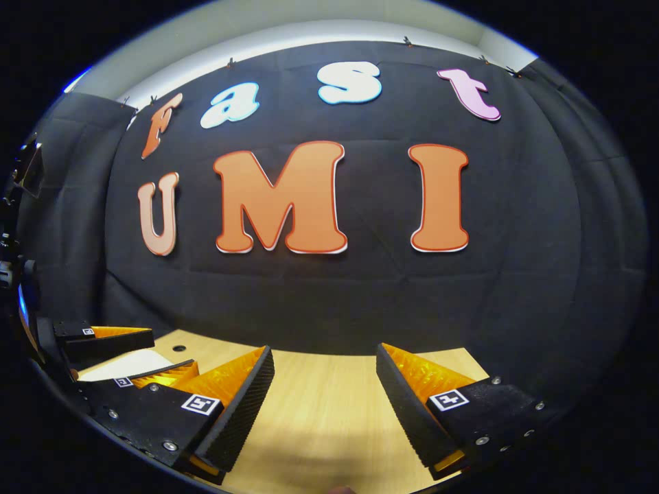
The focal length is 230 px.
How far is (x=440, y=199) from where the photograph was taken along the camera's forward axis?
445 mm

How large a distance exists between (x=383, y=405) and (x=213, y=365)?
0.47 meters

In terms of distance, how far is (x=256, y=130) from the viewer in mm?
489

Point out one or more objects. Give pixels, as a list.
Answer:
- suitcase [114, 363]

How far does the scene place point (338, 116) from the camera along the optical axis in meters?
0.45

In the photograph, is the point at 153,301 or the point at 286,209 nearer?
the point at 286,209

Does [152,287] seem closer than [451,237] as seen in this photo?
No

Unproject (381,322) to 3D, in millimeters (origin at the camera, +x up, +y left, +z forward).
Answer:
(-218, -134, 519)

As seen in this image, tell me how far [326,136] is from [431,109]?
0.29 meters

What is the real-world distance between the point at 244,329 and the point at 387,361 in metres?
0.59

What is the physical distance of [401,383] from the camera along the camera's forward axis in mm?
88

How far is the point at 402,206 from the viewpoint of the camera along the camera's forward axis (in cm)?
46.1

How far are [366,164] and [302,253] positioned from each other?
0.28 m

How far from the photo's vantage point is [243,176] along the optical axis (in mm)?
498

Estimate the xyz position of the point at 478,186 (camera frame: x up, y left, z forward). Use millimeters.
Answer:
(169, -361, 425)

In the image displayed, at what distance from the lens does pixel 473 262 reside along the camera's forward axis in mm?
456

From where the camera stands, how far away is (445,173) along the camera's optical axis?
43.4cm
